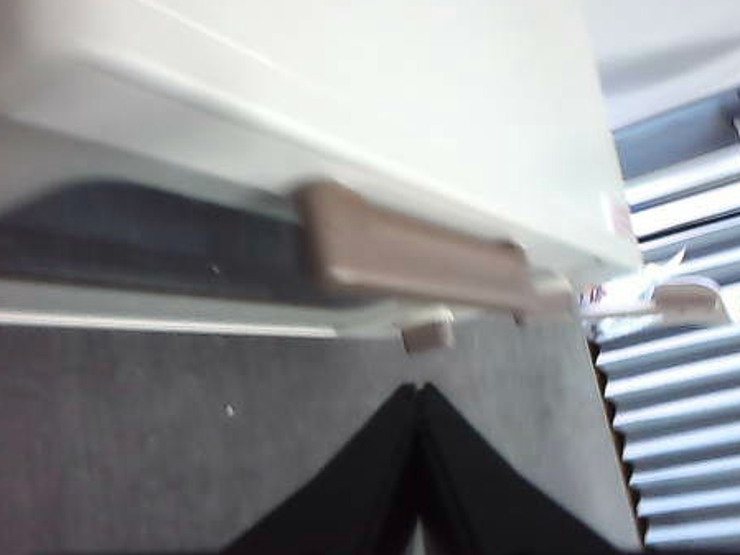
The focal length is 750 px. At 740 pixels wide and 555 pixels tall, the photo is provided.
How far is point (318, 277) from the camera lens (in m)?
0.182

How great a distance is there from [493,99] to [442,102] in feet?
0.158

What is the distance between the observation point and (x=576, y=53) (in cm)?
40.8

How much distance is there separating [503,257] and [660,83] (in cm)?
111.4

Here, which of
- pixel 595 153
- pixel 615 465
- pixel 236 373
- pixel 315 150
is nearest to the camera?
pixel 315 150

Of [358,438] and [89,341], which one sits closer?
[358,438]

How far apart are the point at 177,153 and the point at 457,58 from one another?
5.02 inches

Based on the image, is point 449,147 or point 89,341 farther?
point 89,341

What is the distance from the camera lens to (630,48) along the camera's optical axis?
108.6cm

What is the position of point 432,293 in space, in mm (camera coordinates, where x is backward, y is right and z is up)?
(-224, 19, -5)

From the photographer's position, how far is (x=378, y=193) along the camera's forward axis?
0.666 feet

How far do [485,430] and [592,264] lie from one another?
0.330 m

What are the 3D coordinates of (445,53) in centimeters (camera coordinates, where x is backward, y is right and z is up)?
(-24.8, 2.5, 7.5)

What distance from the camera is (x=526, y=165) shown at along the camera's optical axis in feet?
0.946

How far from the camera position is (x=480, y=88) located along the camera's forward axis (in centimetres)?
26.7

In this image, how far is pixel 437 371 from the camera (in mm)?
614

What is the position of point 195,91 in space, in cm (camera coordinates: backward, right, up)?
(-14.4, -3.3, 3.5)

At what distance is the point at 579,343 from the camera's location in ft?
3.080

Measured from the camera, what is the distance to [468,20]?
0.276 meters

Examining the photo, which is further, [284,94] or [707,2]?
[707,2]

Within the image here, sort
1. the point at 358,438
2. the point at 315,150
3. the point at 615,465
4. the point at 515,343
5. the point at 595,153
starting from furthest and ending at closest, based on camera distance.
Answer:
the point at 615,465 → the point at 515,343 → the point at 595,153 → the point at 315,150 → the point at 358,438

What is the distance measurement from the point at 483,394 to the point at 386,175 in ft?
1.651

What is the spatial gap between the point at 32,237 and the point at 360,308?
0.201 m
